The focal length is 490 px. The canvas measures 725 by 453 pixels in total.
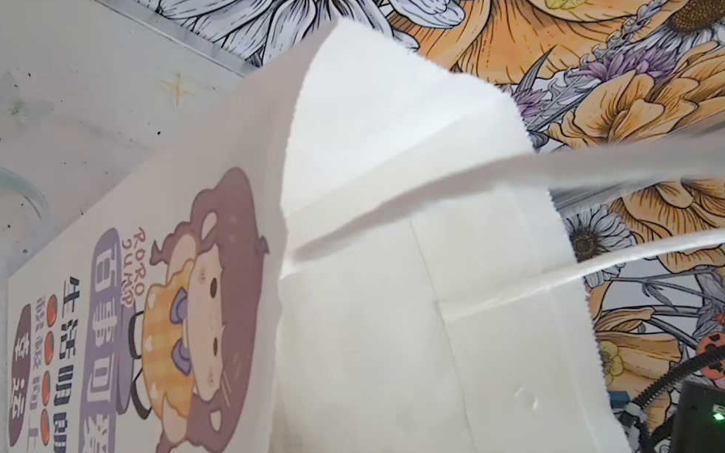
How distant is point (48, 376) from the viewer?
0.663 ft

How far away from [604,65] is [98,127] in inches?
21.91

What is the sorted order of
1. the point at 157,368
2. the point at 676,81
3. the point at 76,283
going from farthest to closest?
1. the point at 676,81
2. the point at 76,283
3. the point at 157,368

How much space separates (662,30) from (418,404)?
53.5 cm

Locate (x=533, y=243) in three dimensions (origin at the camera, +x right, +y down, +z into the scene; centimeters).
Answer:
(6.7, 0.7, 22.7)

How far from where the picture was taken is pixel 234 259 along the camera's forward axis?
11.3 centimetres

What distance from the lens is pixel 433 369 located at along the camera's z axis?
0.796 ft

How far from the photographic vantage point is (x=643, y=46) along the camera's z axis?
2.082ft

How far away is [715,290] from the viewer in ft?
2.403

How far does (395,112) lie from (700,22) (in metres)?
0.561

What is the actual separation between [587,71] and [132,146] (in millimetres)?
523

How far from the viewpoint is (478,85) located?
0.192 m

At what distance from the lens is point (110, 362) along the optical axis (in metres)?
0.154

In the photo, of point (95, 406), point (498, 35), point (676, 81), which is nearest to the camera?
point (95, 406)

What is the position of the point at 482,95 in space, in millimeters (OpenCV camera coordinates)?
(40, -43, 196)

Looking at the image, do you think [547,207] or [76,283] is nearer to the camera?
[76,283]

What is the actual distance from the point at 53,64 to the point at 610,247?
2.535 feet

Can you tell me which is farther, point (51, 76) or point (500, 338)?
point (51, 76)

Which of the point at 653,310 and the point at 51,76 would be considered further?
the point at 653,310

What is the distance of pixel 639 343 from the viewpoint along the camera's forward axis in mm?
768

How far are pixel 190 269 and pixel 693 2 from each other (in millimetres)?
623

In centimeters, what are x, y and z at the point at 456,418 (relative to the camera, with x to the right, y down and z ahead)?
(4.0, 8.3, 23.8)

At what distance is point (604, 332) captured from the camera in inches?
31.56
